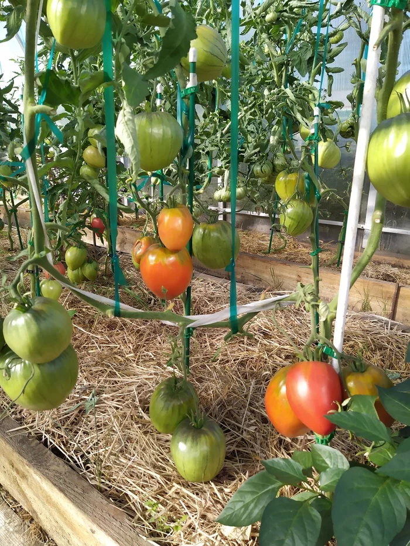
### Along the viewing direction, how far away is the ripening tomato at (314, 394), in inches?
roughly 24.7 in

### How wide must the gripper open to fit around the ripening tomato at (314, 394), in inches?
roughly 2.6 in

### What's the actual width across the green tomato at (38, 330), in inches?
roughly 3.1 in

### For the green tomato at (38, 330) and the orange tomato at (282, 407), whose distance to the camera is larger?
the orange tomato

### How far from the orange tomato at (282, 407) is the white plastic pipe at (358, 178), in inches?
roughly 12.1 in

